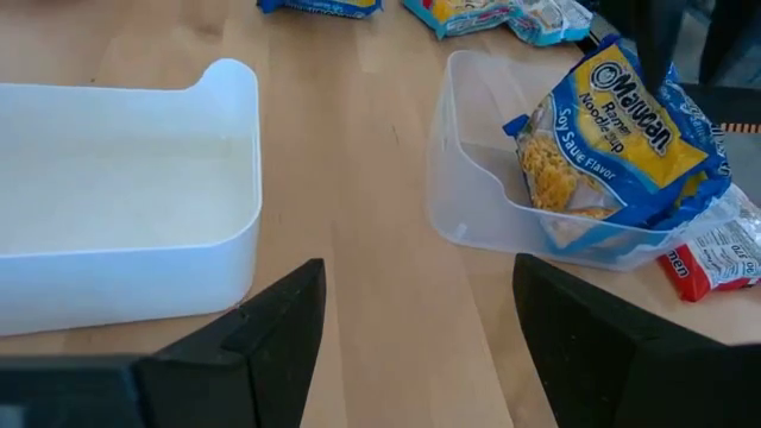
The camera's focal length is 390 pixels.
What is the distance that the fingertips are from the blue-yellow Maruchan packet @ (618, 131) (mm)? about 231 mm
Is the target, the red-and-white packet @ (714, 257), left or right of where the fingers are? right
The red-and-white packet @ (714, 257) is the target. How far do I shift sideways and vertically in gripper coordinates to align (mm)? right: 245 mm and down: 77 mm
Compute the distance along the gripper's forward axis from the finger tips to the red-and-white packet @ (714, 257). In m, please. about 0.167 m
